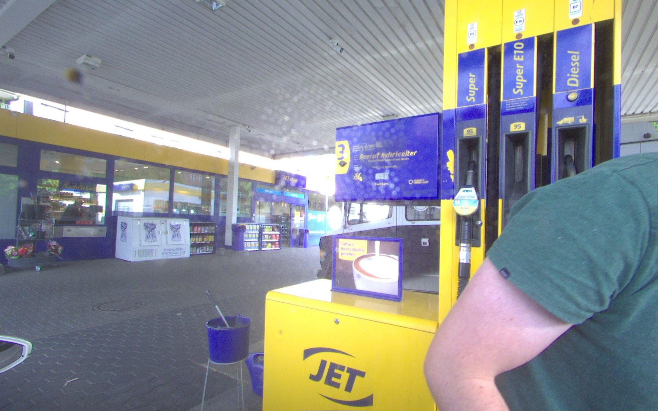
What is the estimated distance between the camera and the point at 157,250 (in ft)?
32.6

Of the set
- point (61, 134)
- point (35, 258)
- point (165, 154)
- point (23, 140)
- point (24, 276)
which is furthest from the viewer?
point (165, 154)

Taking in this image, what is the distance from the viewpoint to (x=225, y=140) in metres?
14.9

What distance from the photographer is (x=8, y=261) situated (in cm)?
790

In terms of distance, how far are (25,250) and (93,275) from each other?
144 cm

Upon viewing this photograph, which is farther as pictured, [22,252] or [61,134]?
[61,134]

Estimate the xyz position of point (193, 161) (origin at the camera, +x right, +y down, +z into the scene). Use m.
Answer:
(-4.80, -1.71, 11.85)

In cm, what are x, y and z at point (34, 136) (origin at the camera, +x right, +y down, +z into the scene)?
(-719, -177, 819)

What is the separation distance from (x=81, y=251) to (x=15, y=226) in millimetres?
1523

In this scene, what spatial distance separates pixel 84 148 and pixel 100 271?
138 inches

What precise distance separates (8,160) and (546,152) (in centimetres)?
1079

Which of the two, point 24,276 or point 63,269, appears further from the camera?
point 63,269

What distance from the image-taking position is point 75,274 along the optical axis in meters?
7.33

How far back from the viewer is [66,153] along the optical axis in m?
9.64

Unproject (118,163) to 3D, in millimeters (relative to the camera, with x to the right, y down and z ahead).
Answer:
(-6846, -1522, 10923)

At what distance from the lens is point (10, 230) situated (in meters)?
7.98

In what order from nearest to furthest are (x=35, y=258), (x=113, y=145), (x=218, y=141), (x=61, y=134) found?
(x=35, y=258)
(x=61, y=134)
(x=113, y=145)
(x=218, y=141)

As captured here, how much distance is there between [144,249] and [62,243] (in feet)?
6.22

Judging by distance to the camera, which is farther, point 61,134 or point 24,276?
point 61,134

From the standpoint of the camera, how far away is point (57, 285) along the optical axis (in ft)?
21.1

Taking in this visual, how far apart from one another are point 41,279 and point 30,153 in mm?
3451

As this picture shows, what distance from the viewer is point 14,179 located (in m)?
8.03

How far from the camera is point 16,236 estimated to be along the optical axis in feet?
26.4
